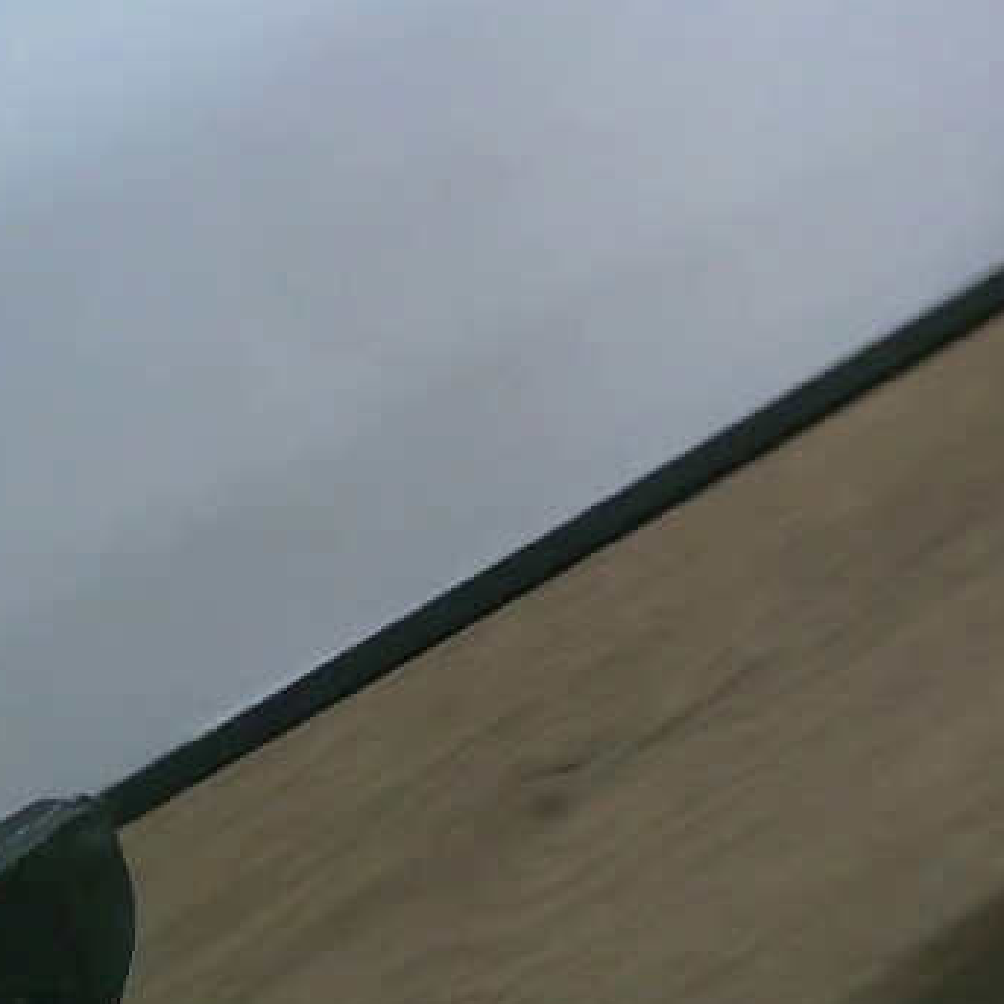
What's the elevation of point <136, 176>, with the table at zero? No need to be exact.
24 cm
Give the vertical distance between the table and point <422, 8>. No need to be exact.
25 cm
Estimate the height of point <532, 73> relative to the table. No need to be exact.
21 cm
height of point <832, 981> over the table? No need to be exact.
0 cm
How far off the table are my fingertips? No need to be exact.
33 cm
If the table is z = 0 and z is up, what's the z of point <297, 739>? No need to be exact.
0 cm
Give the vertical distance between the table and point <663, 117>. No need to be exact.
17 cm
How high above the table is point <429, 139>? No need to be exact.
21 cm
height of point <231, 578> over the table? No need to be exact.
7 cm
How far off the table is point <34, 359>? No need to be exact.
21 cm
